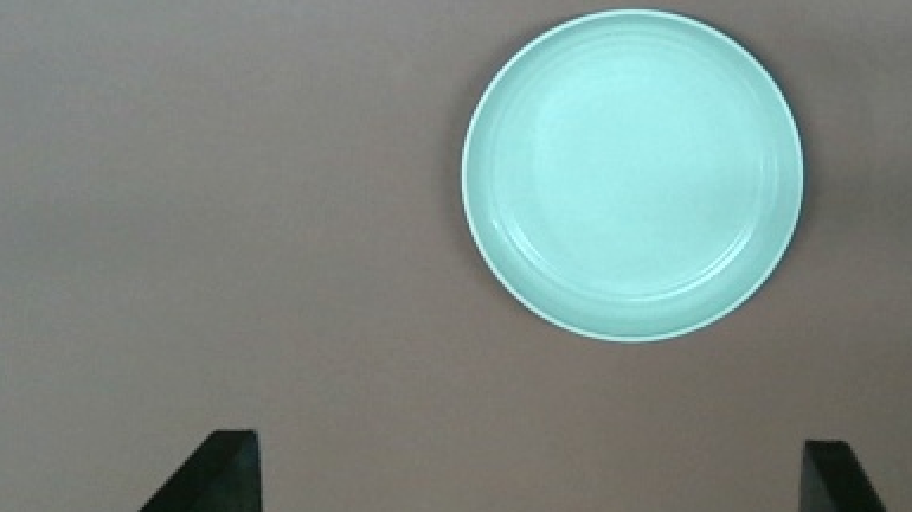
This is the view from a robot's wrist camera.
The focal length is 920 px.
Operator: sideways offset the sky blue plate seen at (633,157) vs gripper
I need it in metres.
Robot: right 0.036 metres
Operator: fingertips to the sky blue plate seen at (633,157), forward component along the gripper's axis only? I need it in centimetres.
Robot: approximately 39.5 centimetres
